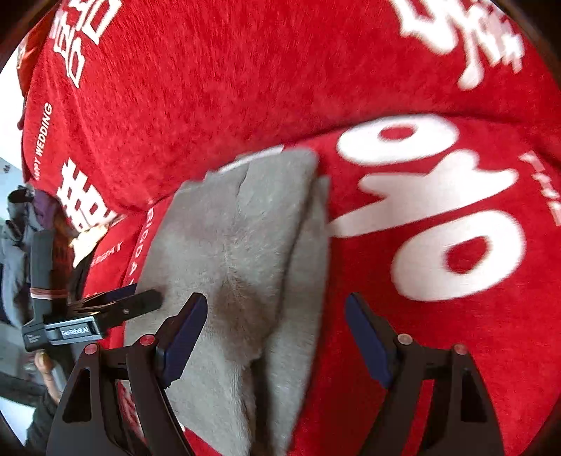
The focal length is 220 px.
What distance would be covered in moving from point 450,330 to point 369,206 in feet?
0.38

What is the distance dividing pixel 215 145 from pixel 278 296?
0.20 m

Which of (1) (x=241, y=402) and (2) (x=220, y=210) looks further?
(2) (x=220, y=210)

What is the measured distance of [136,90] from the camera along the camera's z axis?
168 millimetres

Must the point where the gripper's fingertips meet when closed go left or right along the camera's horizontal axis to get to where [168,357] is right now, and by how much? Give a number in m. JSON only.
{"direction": "left", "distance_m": 0.041}

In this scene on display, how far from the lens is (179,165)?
27.6 centimetres

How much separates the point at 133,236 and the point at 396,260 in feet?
1.81

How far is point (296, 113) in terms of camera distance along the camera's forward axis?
0.624ft

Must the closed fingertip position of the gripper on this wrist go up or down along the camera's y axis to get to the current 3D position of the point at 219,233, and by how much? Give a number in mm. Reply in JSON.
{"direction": "up", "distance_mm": 42}

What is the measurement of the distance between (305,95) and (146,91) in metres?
0.18

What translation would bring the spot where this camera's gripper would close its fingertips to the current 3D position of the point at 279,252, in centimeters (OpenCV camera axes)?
(0.2, -2.7, 3.0)

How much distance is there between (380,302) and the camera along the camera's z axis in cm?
12.8

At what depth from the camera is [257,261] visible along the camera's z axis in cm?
16.1

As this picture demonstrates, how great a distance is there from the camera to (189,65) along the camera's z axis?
0.476 feet

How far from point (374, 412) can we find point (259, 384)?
81mm

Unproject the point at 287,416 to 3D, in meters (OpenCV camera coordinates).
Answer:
(0.008, 0.122, 0.112)

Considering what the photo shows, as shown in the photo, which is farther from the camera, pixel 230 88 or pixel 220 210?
pixel 220 210

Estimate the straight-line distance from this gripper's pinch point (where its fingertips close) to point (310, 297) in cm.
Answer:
2.8

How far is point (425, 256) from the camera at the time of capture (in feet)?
0.41

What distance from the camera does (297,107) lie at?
7.22 inches

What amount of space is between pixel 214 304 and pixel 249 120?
0.18 metres

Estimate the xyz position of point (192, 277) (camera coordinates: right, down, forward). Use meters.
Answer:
(-0.076, 0.035, 0.186)

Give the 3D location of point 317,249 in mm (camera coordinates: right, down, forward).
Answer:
(31, 8, 160)

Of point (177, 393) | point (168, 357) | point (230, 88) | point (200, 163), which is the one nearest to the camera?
point (168, 357)

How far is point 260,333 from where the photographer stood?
13.9 cm

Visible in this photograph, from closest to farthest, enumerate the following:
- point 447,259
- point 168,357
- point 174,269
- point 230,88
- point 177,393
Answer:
point 168,357, point 447,259, point 177,393, point 230,88, point 174,269
